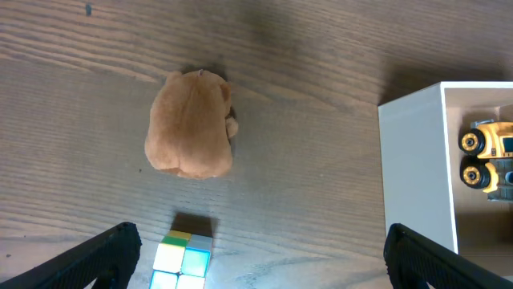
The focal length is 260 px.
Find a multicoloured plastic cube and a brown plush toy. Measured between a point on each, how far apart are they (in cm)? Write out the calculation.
Multicoloured plastic cube: pixel (184, 250), depth ≈ 25.4 cm
Brown plush toy: pixel (187, 149), depth ≈ 22.8 cm
Gap across the image ≈ 9.9 cm
Depth gap = 25.4 - 22.8 = 2.6 cm
Total distance = √(gap across the image² + depth gap²) = √(9.9² + 2.6²) = 10.2 cm
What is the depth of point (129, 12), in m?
0.309
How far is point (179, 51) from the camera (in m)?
0.313
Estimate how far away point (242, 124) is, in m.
0.316
